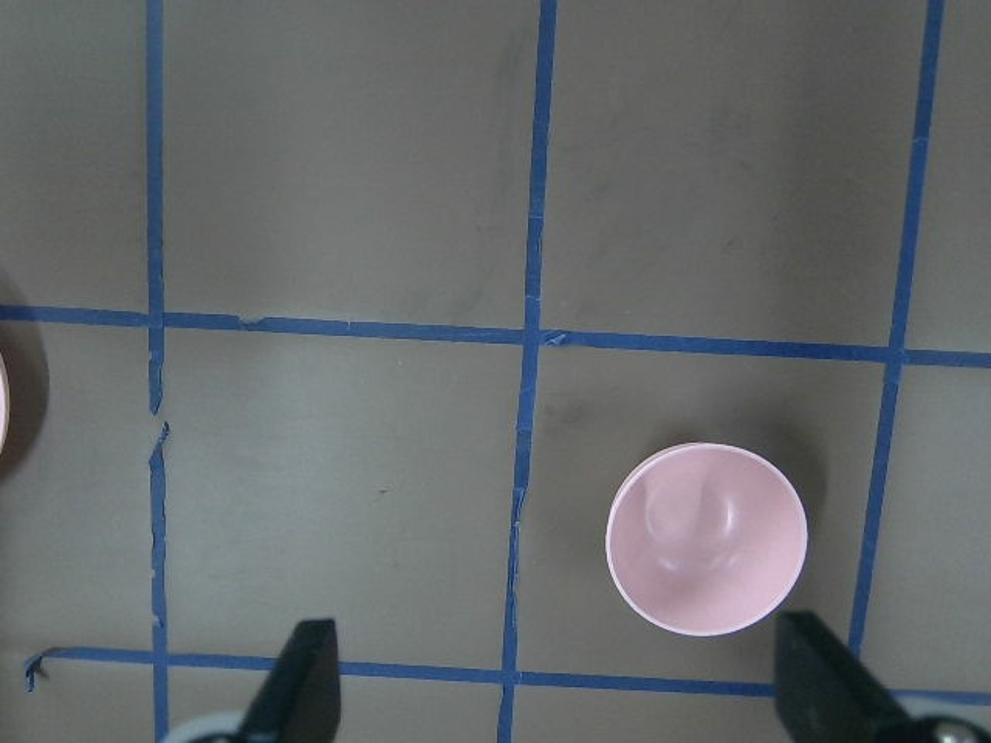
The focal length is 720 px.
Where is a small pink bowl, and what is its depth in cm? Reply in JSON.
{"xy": [706, 534], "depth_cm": 47.9}
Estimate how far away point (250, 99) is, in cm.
44.5
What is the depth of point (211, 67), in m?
0.44
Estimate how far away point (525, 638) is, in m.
0.49
